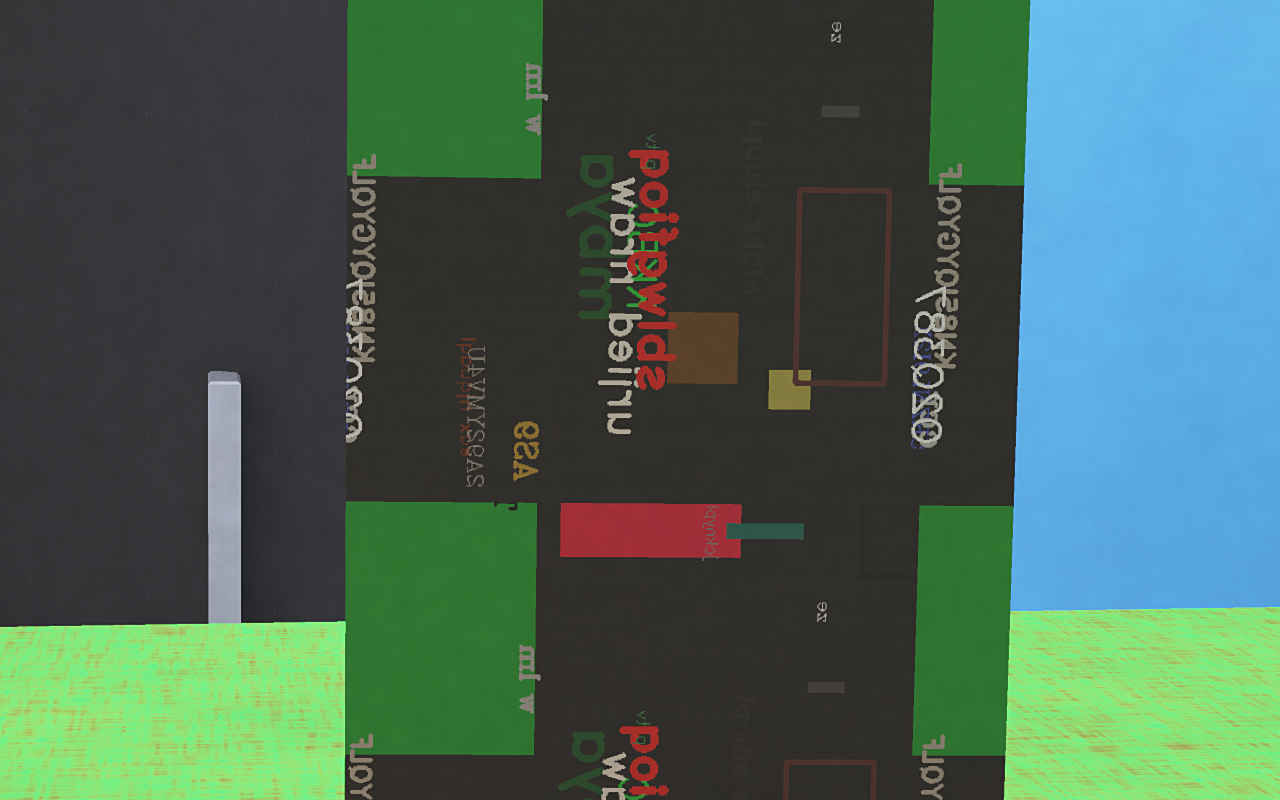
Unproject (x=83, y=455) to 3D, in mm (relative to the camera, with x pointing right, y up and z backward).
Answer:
(-796, -79, -3770)

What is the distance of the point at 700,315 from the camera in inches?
14.12

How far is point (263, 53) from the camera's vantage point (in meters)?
3.542

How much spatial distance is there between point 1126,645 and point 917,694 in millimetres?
341

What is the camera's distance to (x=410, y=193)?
354 mm

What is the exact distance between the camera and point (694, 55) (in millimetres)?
355

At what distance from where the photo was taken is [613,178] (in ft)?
1.167

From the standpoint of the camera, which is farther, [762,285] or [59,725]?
[59,725]

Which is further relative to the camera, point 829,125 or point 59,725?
point 59,725

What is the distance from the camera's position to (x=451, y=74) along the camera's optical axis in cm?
35.3

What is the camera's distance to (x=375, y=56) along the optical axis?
35.2cm

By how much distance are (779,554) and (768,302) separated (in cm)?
3.5

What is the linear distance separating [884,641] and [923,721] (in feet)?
0.042

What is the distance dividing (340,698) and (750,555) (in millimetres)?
274

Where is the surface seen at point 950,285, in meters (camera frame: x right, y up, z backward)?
(0.042, 0.016, -0.360)

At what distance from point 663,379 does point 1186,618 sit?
407 mm

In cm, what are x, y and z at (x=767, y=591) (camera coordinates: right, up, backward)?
(1.8, -2.6, -36.3)

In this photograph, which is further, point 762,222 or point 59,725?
point 59,725

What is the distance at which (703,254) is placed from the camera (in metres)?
0.358

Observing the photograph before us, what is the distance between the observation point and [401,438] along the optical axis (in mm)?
358

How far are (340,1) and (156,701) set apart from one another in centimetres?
293.3
